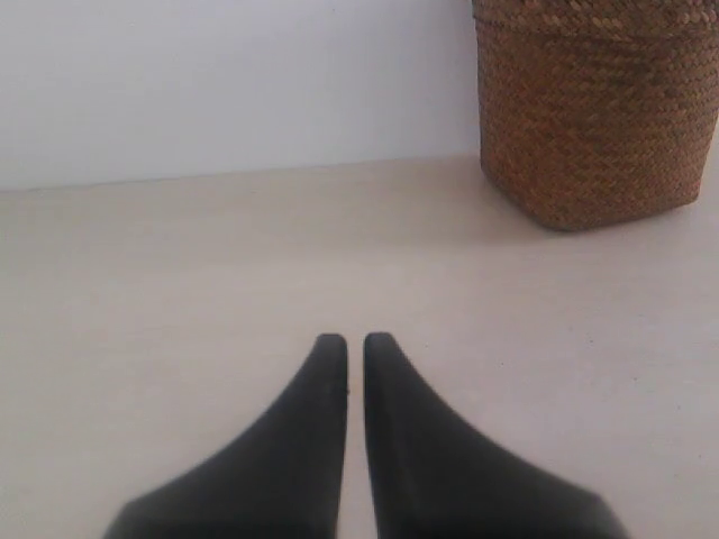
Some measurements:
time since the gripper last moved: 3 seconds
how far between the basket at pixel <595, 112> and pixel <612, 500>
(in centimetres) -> 28.8
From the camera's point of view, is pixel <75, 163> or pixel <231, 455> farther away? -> pixel <75, 163>
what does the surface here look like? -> it's a flat, plain, pale beige surface.
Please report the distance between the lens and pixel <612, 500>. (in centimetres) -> 28.9
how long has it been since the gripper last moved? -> it's been 3 seconds.
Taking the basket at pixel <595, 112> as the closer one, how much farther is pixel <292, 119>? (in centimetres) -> 20.2
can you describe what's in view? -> a brown woven basket sits at the upper right on a plain, pale surface, partly cut off by the edge of the photo. there's a whitish wall behind it, and two dark gripper fingers point in from the bottom. the rest of the surface looks empty.
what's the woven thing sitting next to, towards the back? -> the pale wall
